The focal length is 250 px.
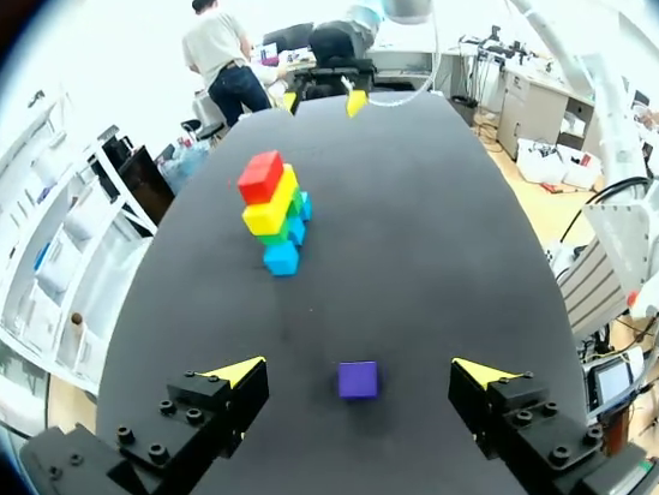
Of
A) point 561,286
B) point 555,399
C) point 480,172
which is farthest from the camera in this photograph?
point 561,286

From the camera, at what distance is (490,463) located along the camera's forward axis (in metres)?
0.128

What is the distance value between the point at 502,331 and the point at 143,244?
80.59 inches

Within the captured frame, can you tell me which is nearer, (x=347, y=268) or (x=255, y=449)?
(x=255, y=449)

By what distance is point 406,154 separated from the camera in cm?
43.8

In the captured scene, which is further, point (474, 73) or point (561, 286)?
point (474, 73)

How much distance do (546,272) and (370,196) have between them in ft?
0.909

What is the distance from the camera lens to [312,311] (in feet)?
0.888

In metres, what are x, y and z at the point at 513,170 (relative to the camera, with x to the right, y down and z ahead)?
(1.406, -0.651, 1.531)

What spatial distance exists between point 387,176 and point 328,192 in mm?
101

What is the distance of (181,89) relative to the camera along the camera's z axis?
200.8 cm

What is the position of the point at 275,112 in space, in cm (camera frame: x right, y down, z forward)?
(-18.8, -44.8, 74.1)

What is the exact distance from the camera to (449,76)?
2191mm

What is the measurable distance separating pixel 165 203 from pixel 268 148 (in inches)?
62.81

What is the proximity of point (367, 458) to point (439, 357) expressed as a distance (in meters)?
0.119

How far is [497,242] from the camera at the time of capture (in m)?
0.279

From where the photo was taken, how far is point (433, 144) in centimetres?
44.9

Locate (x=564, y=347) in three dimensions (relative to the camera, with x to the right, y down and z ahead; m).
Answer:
(0.257, 0.106, 0.170)

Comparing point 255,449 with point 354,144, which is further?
point 354,144

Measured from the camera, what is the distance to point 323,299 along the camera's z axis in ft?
0.912

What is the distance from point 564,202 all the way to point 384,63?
2256mm

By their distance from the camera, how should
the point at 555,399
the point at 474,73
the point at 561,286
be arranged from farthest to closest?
the point at 474,73 > the point at 561,286 > the point at 555,399

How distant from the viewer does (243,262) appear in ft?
1.111
